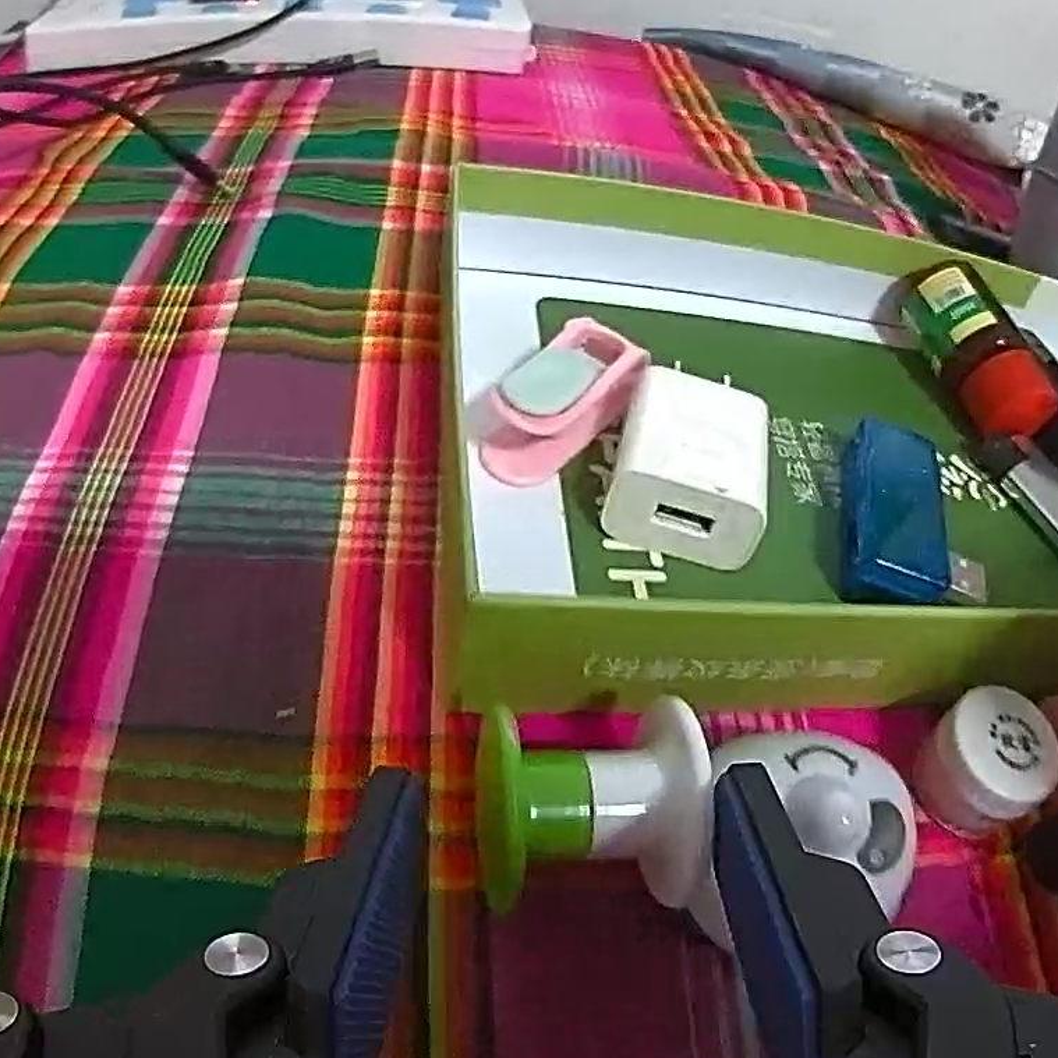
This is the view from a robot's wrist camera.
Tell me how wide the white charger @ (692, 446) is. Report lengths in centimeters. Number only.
3.1
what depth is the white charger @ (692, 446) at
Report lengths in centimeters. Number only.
17.7
